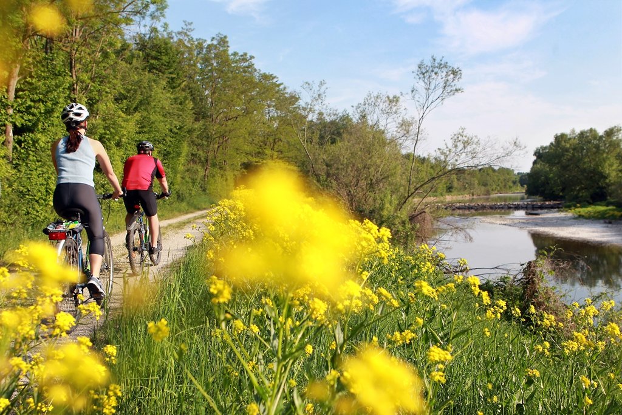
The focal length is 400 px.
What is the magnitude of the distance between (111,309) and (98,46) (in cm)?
1215

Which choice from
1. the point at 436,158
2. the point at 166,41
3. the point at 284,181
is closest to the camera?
the point at 284,181

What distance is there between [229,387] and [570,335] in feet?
16.0

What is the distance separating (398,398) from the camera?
118cm

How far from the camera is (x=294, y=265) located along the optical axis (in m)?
1.67

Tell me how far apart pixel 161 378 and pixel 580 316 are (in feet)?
11.4

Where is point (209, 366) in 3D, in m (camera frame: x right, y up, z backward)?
(-0.55, -0.86, -2.19)

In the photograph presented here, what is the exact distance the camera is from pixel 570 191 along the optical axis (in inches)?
2096

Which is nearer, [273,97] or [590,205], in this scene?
[273,97]

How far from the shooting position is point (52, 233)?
3.39 meters

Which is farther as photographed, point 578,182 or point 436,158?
point 578,182

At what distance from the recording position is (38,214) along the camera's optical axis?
26.9 ft

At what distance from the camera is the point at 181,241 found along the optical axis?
9070mm

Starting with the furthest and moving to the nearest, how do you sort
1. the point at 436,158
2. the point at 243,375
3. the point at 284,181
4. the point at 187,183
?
the point at 187,183 > the point at 436,158 > the point at 284,181 > the point at 243,375

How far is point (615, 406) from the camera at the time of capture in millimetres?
2441

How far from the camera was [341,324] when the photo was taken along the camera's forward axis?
219cm

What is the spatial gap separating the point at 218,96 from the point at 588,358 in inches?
1133

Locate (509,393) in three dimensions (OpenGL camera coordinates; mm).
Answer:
(1212, -1136, -2461)

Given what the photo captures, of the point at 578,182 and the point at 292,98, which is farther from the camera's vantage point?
the point at 578,182

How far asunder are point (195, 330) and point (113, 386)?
127cm

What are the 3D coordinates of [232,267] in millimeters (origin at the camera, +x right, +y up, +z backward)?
(-458, -353, -2363)

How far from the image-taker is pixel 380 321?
3.08m

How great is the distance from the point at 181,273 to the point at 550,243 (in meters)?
24.6
